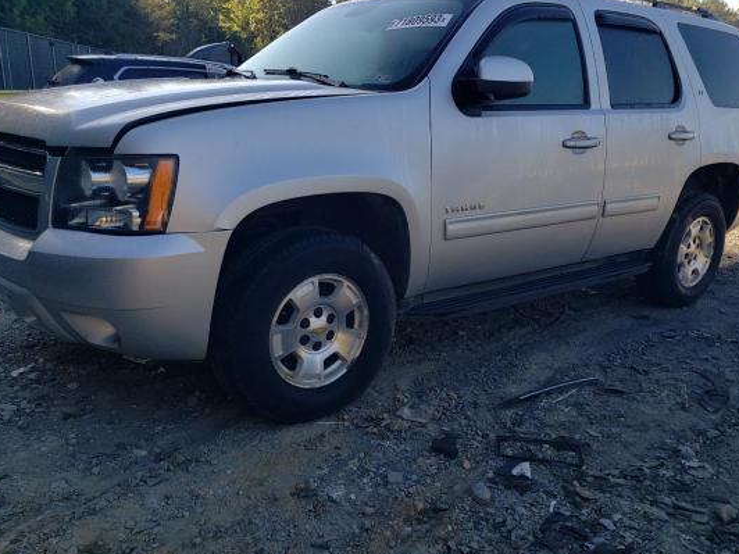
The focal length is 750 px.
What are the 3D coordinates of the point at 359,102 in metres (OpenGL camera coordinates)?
(-0.05, 0.78, -3.34)

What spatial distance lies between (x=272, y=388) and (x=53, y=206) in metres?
1.14

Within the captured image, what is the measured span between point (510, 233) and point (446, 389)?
2.97 ft

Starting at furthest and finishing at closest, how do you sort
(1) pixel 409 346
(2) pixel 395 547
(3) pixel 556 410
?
(1) pixel 409 346 → (3) pixel 556 410 → (2) pixel 395 547

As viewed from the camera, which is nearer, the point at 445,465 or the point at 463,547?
the point at 463,547

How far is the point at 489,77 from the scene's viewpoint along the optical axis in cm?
351

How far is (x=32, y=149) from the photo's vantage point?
307 cm

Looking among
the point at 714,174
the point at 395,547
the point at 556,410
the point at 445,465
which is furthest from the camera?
the point at 714,174

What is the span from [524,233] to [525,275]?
350 mm

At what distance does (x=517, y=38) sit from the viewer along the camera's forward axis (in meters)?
4.05

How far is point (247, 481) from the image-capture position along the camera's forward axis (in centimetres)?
292

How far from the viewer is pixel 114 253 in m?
2.76

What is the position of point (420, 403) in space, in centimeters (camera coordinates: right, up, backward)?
(25, -62, -367)

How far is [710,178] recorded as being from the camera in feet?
18.2

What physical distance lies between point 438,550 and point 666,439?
1414mm

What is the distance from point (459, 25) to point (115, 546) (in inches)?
112

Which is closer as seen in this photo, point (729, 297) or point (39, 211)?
point (39, 211)

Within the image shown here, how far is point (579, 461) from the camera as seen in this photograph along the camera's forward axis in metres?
3.14

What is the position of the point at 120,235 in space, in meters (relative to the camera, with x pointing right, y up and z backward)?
(-0.93, 0.16, -2.82)

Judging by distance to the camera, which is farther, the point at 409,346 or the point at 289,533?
the point at 409,346

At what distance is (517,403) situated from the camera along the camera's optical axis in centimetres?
370

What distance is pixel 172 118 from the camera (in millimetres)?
2852

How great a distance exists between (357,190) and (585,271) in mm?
2048
